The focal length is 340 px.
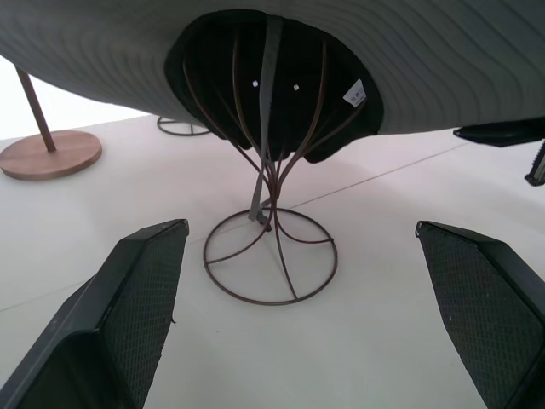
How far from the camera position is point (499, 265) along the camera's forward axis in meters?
0.070

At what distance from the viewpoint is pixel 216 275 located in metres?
0.347

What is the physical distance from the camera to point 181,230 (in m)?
0.096

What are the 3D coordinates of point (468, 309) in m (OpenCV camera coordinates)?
(0.045, 0.024, 0.076)

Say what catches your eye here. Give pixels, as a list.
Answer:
- dark thin-wire hat stand (271,225)

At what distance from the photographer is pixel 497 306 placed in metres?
0.067

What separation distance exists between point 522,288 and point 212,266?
318 mm

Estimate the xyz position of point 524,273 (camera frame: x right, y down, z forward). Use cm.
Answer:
(5.1, 1.4, 6.7)

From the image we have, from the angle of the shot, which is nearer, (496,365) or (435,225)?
(496,365)

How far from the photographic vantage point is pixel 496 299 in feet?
0.221

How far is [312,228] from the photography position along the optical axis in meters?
0.403

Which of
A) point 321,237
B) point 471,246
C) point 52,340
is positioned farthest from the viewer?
point 321,237

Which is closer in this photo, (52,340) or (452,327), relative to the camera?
(52,340)

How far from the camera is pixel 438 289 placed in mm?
89

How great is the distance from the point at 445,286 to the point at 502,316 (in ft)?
0.068

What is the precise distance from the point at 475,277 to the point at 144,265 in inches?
2.89

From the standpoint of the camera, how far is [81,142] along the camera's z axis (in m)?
0.569
